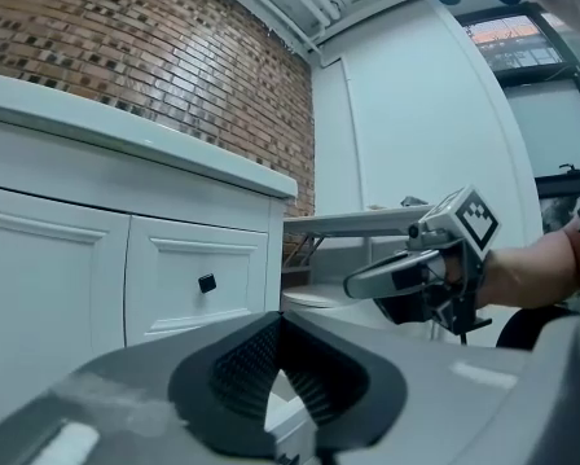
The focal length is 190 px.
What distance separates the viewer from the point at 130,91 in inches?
20.03

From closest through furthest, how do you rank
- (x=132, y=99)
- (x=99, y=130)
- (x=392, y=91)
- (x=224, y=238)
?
1. (x=99, y=130)
2. (x=224, y=238)
3. (x=132, y=99)
4. (x=392, y=91)

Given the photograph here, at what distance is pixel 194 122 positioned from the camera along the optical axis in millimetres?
741

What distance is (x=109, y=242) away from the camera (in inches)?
8.68

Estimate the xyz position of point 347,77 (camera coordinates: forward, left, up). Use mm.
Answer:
(1273, -497, 1235)

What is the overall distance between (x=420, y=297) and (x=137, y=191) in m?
0.424

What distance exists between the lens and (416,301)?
221mm

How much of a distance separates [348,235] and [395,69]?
4.210 ft

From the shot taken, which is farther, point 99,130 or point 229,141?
point 229,141

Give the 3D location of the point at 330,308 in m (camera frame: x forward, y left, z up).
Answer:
(0.732, -0.157, -0.292)

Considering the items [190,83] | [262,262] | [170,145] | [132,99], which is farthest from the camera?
[190,83]

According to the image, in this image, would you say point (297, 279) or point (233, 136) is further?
point (297, 279)

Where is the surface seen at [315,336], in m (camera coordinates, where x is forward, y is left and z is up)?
(0.085, -0.012, -0.047)

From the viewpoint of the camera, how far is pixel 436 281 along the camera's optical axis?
6.96 inches

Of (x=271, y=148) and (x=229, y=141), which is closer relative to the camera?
(x=229, y=141)

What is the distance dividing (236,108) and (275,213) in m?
0.798

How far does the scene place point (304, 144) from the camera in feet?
4.483

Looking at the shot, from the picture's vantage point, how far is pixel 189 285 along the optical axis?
1.050ft

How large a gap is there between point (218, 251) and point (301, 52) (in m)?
2.058

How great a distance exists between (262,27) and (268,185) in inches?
64.06

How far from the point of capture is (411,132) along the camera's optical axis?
103.8 centimetres

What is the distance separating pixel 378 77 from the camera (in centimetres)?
114.3

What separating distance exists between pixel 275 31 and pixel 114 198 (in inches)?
75.11
